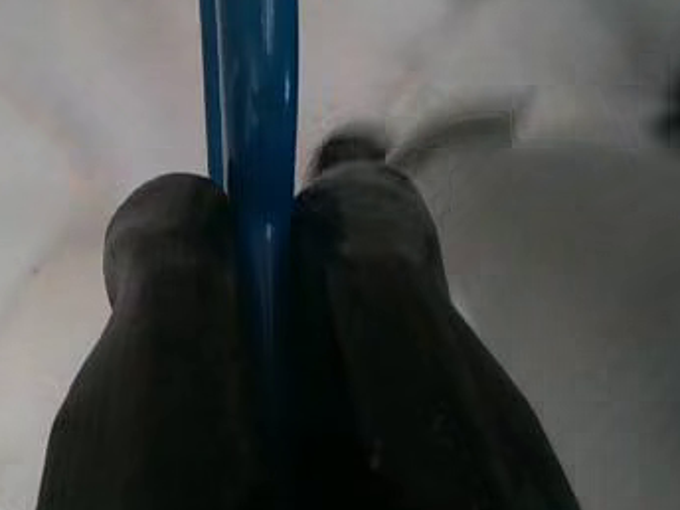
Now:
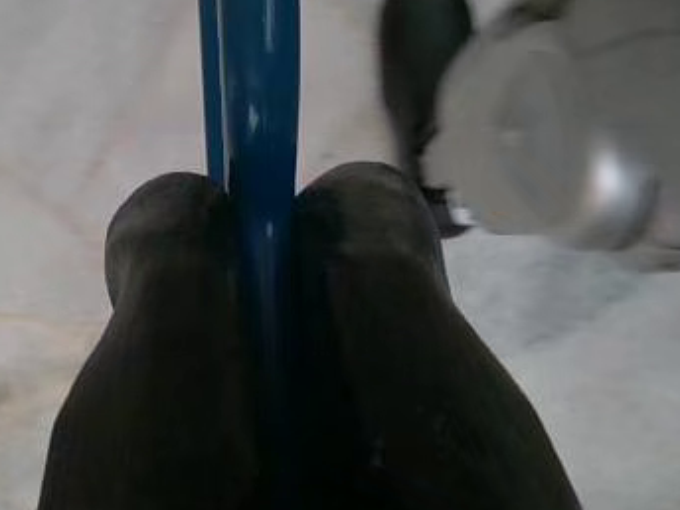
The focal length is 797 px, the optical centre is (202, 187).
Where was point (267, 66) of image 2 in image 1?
on the gripper
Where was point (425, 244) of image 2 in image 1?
on the gripper
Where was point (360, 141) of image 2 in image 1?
[60, 264]
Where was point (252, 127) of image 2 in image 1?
moved
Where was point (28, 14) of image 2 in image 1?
out of view
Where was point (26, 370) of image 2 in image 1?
out of view
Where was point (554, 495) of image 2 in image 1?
on the gripper
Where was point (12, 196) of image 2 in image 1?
out of view
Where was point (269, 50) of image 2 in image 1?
on the gripper
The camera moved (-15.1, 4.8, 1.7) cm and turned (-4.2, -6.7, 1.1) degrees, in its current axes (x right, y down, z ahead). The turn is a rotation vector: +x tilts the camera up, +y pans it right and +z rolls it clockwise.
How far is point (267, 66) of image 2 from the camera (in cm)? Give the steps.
Match in image 1: it moves with the camera, so can't triangulate
Estimated depth ≈ 8.6 cm
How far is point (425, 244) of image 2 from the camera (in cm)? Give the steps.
Match in image 1: it moves with the camera, so can't triangulate
Estimated depth ≈ 8.2 cm
